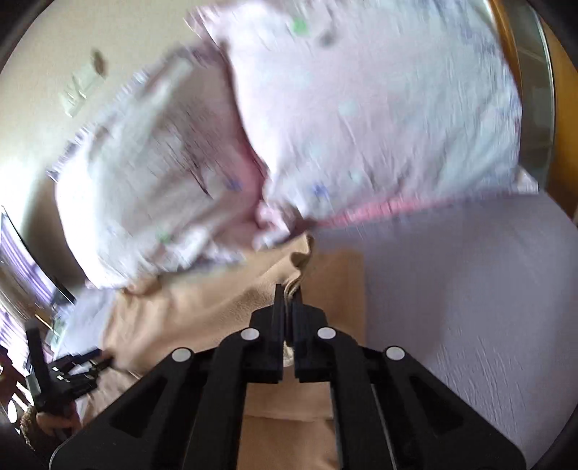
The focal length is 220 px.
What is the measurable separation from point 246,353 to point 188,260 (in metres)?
0.289

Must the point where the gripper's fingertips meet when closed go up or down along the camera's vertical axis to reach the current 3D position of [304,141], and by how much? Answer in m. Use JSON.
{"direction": "up", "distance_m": 0.137}

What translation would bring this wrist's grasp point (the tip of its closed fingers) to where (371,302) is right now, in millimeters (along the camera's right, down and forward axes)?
(78, 26, 64)

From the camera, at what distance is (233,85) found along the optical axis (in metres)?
0.252

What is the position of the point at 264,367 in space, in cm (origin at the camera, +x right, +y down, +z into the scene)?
(-0.8, 4.3, 6.5)

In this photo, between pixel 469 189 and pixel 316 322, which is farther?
pixel 469 189

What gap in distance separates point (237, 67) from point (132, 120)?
0.554 feet

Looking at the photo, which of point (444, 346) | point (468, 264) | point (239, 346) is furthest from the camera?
point (468, 264)

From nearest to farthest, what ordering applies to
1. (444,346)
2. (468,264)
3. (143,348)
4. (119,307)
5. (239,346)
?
1. (239,346)
2. (444,346)
3. (468,264)
4. (143,348)
5. (119,307)

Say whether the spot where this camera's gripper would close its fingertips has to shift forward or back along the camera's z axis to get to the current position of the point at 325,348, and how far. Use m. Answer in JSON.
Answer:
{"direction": "back", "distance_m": 0.057}

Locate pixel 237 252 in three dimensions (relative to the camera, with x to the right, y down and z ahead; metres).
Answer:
(-0.071, 0.023, 0.310)

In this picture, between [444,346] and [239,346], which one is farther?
[444,346]

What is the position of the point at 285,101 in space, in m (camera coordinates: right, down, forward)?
(-0.002, -0.146, 0.209)

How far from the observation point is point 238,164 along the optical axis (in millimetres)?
287

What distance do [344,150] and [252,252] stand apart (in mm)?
171

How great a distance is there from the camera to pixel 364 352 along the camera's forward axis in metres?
0.071

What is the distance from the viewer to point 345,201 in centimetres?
26.3

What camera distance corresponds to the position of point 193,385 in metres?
0.057

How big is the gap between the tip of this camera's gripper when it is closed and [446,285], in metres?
0.158

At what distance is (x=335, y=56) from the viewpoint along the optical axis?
0.166 m

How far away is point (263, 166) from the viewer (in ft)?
0.995

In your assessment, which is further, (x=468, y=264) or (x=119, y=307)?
(x=119, y=307)

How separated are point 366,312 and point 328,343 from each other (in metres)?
0.133

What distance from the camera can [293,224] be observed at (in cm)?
29.2

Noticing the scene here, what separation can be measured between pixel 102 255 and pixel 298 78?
44.3 centimetres

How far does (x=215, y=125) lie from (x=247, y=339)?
0.273 meters

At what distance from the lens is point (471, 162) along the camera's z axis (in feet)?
0.606
